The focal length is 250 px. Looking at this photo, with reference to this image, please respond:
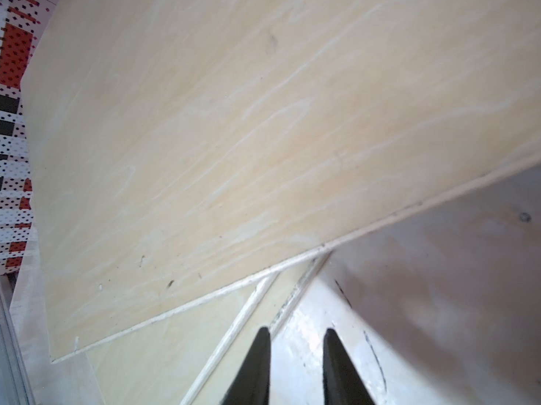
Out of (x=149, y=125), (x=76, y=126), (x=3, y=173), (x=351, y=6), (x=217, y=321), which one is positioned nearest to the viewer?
(x=351, y=6)

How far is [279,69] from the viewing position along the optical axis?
10.2 cm

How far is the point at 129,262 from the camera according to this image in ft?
0.55

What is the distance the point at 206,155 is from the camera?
126mm

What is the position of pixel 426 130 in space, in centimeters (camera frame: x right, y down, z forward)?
(4.7, -2.0, 7.1)

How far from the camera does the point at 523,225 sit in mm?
76

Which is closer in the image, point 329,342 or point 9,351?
point 329,342

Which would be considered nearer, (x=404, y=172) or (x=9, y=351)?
(x=404, y=172)

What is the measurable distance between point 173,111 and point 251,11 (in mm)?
64

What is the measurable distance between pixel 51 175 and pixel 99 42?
13.2cm

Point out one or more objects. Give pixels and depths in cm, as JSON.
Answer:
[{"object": "top board", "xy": [241, 141], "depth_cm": 11.3}, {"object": "table", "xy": [470, 286], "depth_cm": 8.4}]

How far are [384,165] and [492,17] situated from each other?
44mm

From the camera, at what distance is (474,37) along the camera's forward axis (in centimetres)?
6.3

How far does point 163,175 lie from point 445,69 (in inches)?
5.47

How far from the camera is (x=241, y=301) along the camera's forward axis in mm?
129

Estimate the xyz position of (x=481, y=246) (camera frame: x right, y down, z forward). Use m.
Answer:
(0.077, 0.015, 0.083)

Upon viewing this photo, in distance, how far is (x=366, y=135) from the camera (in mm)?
81

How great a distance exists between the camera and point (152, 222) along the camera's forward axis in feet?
0.50
